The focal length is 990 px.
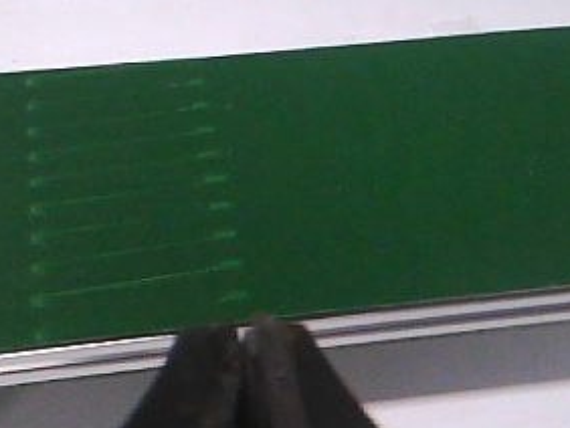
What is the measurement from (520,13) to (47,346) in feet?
1.218

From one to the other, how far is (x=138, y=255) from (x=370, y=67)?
0.148 m

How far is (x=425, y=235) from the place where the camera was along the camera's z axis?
395mm

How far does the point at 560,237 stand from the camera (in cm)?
39.8

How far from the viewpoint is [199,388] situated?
10.0cm

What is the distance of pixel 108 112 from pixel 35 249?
79 mm

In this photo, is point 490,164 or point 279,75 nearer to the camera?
point 490,164

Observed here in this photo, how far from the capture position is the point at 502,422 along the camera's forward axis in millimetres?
425

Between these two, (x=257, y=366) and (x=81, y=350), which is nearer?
(x=257, y=366)

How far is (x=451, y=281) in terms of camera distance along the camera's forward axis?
381mm

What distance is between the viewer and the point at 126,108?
1.412 ft

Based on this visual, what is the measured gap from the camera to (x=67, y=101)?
1.410ft

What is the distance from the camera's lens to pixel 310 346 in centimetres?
11.0

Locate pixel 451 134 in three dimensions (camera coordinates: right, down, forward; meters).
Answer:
(0.072, -0.035, 0.432)

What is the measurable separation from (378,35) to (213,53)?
9.8 centimetres

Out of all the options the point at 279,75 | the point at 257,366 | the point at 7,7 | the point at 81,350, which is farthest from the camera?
the point at 7,7

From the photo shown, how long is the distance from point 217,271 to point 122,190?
5.6cm

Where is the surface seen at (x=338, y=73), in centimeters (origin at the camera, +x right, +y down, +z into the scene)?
(2.5, -6.4, 45.3)

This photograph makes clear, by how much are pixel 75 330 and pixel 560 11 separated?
379mm

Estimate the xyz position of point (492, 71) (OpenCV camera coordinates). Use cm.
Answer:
(9.5, -6.6, 46.0)

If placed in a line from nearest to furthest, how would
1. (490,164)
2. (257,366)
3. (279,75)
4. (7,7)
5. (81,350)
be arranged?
(257,366) → (81,350) → (490,164) → (279,75) → (7,7)

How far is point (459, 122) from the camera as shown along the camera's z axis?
438 mm

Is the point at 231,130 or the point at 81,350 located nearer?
the point at 81,350
